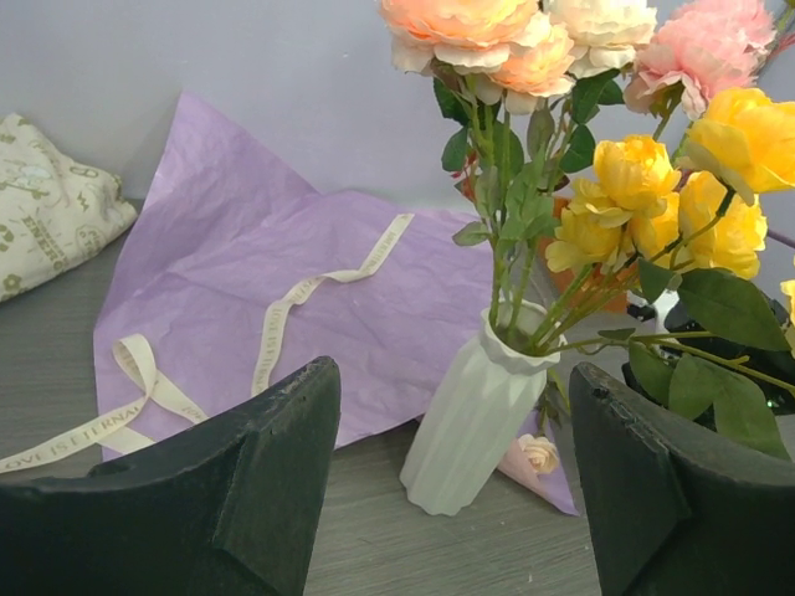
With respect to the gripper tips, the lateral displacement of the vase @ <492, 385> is 1.1 inches to the right.
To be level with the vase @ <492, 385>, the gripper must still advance 5.3 inches.
